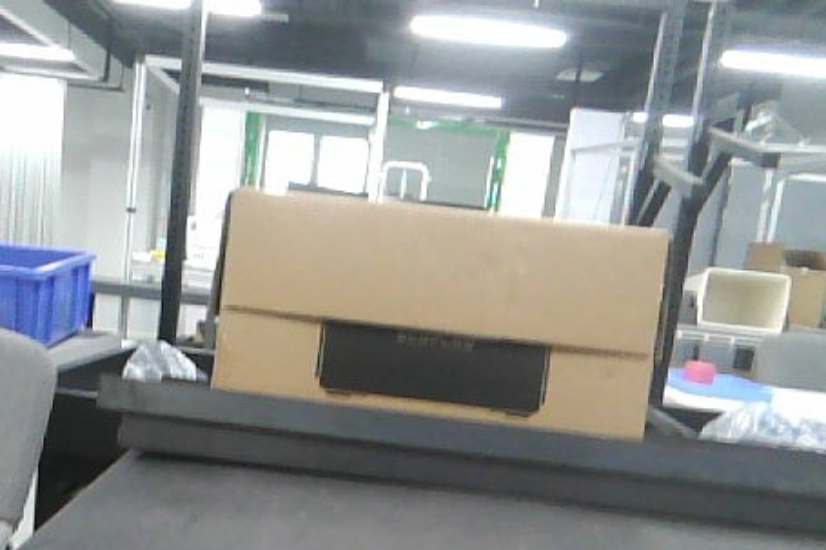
width of the cardboard box at pixel (405, 307)? Report lengths in feet.
I'd put it at 0.7 ft.

hey which is further back, the blue plastic crate or the cardboard box at pixel (405, 307)
The blue plastic crate, it's more distant.

Now find how far the blue plastic crate at pixel (35, 291) is from the cardboard box at pixel (405, 307). Report lengths in feet.
Roughly 2.4 ft in a straight line.

What's the real length of the cardboard box at pixel (405, 307), longest dimension? Report lengths in feet.
1.6 ft or so.

